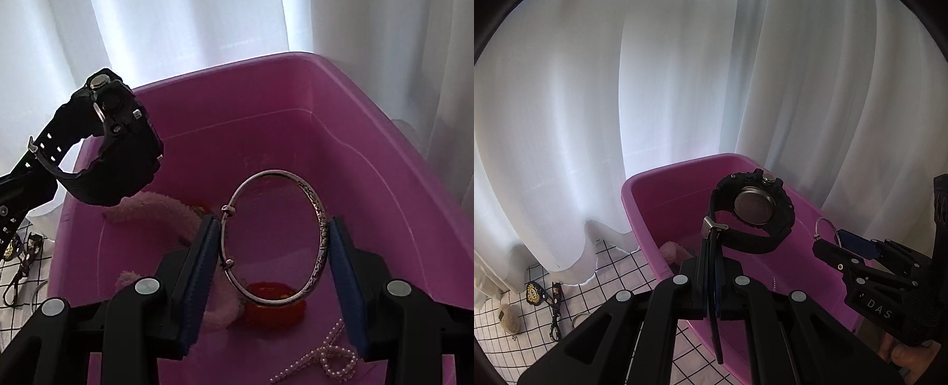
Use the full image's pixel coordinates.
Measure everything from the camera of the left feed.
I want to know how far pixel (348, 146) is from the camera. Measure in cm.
About 29 centimeters
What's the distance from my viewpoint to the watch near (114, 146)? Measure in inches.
About 5 inches
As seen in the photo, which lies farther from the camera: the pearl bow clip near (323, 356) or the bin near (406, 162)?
The pearl bow clip
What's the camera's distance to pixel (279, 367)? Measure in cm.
About 29 centimeters
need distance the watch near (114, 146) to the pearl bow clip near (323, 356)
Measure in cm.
About 26 centimeters
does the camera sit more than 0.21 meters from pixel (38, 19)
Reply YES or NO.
YES
